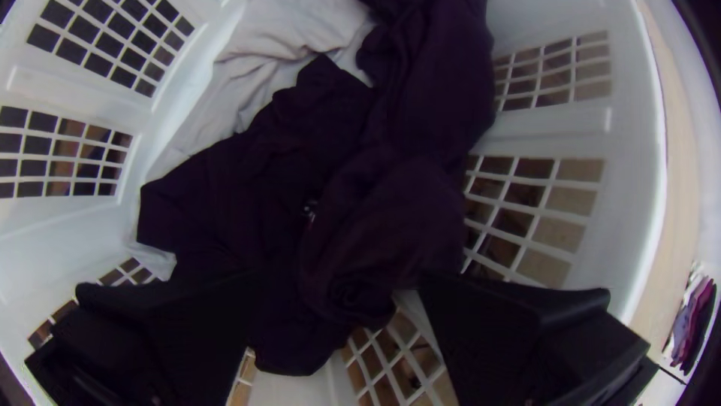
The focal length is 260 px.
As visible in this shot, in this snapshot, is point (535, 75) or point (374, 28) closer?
point (535, 75)

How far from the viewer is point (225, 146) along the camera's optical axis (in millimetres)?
237

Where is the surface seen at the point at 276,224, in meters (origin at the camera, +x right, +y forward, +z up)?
(-0.060, 0.234, -0.015)

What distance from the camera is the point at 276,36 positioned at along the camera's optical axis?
229mm

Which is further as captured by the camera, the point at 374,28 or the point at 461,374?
the point at 374,28

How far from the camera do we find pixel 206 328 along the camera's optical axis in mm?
61

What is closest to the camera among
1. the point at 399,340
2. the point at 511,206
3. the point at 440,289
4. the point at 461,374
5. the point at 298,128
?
the point at 461,374

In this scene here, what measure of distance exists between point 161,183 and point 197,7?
0.21 meters

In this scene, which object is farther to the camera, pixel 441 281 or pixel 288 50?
pixel 288 50

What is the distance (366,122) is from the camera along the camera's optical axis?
0.755 feet

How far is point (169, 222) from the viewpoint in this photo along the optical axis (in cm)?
23.1

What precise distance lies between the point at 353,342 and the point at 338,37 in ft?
1.04

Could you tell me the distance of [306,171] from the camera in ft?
0.75

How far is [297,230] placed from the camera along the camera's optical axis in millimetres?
237

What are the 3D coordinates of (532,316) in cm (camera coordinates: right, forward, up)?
(4.3, 4.3, -2.4)

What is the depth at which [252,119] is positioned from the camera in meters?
0.25

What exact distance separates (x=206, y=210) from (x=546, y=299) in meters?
0.27

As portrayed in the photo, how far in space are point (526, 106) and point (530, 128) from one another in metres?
0.03

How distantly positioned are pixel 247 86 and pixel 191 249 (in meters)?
0.18

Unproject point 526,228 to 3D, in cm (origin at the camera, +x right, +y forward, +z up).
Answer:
(12.1, 13.8, -1.4)

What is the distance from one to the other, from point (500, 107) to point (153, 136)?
0.37 metres

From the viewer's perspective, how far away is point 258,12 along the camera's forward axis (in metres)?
0.23

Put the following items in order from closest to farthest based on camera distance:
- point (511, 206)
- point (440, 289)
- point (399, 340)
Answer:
point (440, 289), point (511, 206), point (399, 340)
